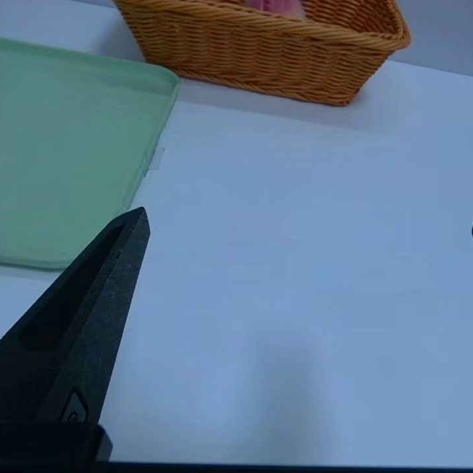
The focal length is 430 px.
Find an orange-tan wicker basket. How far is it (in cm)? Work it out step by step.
Pixel: (309, 60)
Edge pixels: (142, 52), (391, 52)
Apparent size = 391 - 142 = 249 px
True size ≈ 24.9 cm
Distance = focal length × true size / apparent size = 430 × 24.9 / 249 = 43.0 cm
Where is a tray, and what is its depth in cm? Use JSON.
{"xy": [4, 129], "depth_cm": 34.0}
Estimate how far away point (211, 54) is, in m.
0.425
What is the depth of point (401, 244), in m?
0.330
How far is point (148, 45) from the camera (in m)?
0.424
